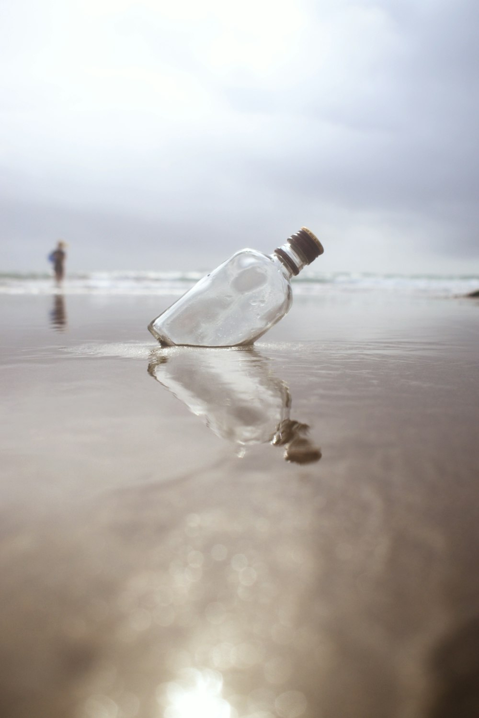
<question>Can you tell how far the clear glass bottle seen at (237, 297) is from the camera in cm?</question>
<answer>53.1cm.</answer>
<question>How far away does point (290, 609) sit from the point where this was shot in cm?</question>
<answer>20.9cm.</answer>
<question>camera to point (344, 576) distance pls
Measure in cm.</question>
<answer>21.7cm.</answer>
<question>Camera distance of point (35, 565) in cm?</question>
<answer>21.9cm.</answer>
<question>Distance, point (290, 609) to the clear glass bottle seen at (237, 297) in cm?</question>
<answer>34.8cm.</answer>
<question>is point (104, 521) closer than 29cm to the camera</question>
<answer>Yes.</answer>
